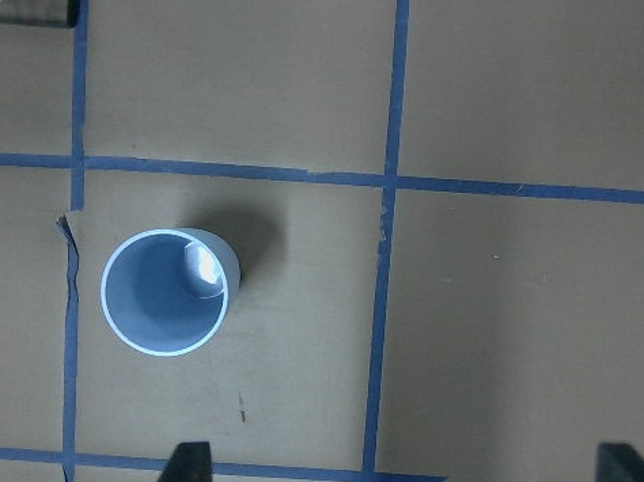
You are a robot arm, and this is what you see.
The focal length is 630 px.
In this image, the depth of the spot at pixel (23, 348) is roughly 49.8cm.
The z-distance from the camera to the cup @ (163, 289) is 45.8cm.
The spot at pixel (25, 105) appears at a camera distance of 47.1cm.
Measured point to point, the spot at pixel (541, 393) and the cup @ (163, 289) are 29.7cm apart.
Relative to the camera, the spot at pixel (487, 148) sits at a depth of 46.0cm.
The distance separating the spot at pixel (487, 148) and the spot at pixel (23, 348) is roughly 38.5cm.
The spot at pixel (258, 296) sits 48.4cm from the camera.
